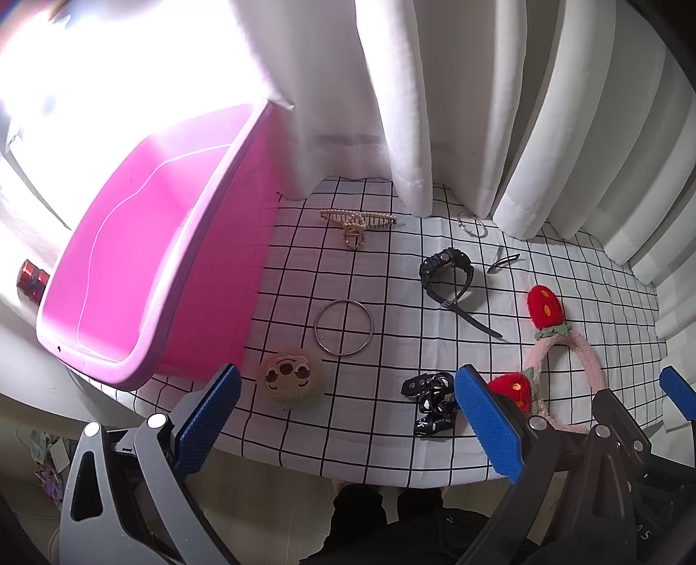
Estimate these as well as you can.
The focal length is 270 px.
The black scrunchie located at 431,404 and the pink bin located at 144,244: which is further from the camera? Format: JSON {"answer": "pink bin"}
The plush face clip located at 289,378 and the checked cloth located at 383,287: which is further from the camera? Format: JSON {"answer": "checked cloth"}
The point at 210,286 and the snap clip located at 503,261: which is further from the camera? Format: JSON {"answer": "snap clip located at 503,261"}
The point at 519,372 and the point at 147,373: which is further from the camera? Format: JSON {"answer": "point at 519,372"}
